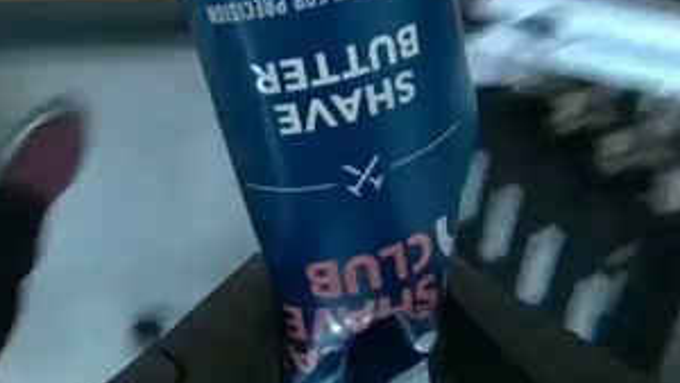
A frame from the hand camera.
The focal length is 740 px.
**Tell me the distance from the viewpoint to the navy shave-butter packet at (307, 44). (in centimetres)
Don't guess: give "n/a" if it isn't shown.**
7.6 centimetres

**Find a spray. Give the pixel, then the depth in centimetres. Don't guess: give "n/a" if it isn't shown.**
n/a

